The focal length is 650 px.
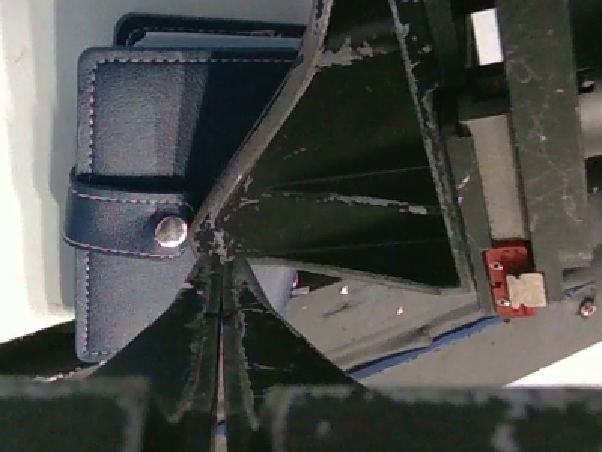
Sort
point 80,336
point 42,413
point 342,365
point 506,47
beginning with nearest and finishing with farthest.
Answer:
point 42,413, point 506,47, point 80,336, point 342,365

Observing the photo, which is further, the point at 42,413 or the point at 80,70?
the point at 80,70

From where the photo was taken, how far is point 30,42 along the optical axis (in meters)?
0.15

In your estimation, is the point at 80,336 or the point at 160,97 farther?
the point at 80,336

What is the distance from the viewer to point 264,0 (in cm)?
17.9

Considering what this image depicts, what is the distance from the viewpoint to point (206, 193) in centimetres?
18.2

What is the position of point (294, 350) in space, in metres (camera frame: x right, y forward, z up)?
(-0.001, 0.094, -0.018)

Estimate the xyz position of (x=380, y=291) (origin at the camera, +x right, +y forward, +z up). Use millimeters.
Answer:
(32, 276, -27)

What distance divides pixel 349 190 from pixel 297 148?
0.02m

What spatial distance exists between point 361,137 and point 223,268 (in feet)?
0.14

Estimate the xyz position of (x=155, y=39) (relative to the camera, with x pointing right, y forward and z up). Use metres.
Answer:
(-0.038, 0.165, 0.049)

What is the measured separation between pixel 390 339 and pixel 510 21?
21.3 cm

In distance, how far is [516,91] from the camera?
10.9 centimetres

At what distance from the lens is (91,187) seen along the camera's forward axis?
6.74 inches

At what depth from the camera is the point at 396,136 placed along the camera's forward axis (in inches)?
5.86

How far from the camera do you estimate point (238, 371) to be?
0.09 metres

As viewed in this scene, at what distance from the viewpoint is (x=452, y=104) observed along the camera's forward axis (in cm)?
12.2

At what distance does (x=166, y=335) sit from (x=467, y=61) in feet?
0.24

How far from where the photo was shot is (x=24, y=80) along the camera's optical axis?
0.516ft

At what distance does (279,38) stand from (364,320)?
141mm

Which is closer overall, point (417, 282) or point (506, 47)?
point (506, 47)

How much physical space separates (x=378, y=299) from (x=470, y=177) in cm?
15.8

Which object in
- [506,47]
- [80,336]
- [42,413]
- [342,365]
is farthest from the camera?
[342,365]
